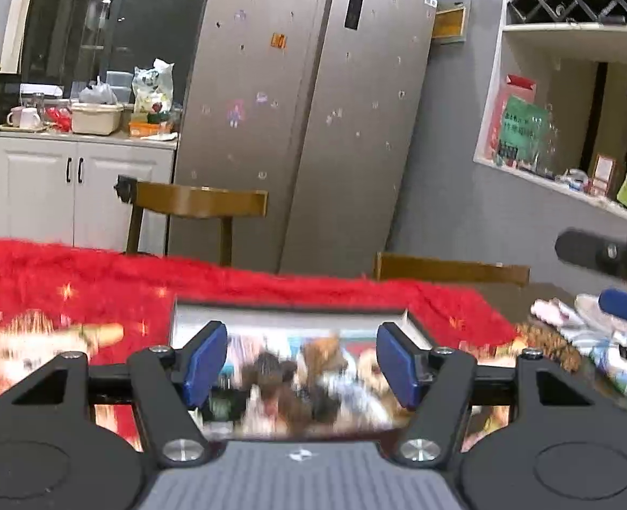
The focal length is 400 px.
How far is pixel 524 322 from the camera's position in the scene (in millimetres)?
713

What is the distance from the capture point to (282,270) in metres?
1.651

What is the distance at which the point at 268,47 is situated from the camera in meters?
1.303

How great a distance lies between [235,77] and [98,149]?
0.739 meters

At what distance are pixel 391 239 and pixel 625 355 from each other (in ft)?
4.382

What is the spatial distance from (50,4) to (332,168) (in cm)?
186.2

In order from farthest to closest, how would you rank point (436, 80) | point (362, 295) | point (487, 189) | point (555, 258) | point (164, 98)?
point (164, 98)
point (436, 80)
point (487, 189)
point (555, 258)
point (362, 295)

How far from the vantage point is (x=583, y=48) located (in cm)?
101.2

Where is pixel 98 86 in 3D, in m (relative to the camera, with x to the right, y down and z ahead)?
(-0.983, -0.763, 1.533)

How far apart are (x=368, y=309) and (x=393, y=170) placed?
121.6 centimetres

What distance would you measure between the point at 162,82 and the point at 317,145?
89.0 cm

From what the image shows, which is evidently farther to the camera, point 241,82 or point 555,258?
point 241,82

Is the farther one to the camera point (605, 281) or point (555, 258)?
point (555, 258)

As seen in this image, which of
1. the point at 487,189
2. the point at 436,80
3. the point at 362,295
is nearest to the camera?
the point at 362,295

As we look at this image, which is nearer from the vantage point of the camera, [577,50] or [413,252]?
[577,50]

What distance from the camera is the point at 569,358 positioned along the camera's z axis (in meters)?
0.596

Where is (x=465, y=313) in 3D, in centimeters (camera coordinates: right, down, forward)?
(26.4, 10.3, 66.2)

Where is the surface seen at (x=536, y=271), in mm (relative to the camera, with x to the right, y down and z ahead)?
(687, 56, 1107)

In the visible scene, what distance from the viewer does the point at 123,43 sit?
1778mm

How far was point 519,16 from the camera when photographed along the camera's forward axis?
44.31 inches

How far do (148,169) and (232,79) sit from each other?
626mm

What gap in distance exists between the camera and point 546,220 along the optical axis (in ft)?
3.539

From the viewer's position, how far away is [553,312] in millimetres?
754
